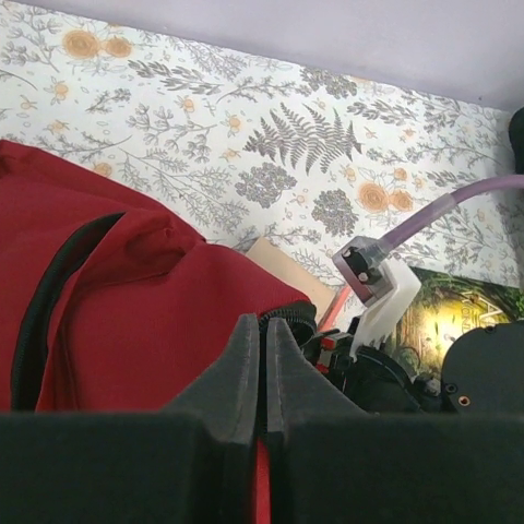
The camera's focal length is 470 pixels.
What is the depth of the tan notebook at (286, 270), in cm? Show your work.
Real size ≈ 10.4 cm
Edges: (255, 241), (327, 307)
Size in pixels = sqrt((327 - 255)^2 + (307 - 241)^2) = 98 px
Depth = focal length * real size / size in pixels = 470 * 10.4 / 98 = 49.9 cm
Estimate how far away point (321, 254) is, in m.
0.544
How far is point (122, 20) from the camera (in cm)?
55.7
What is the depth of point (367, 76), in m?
0.652
